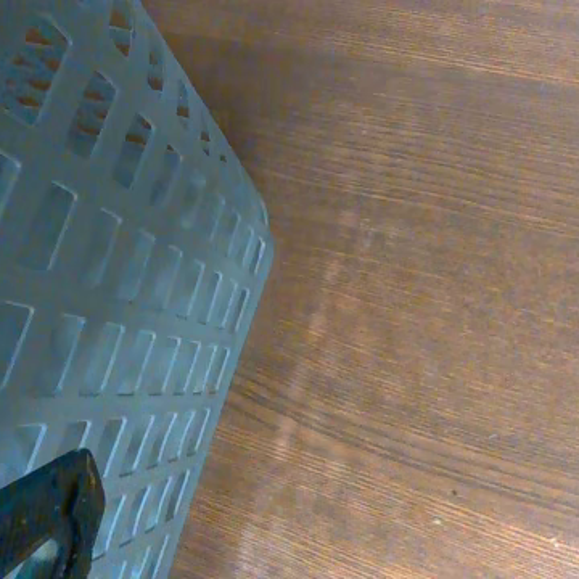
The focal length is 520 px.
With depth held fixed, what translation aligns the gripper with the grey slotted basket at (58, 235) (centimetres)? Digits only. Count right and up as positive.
-9.1, 1.8

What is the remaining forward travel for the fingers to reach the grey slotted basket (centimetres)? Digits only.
7.7

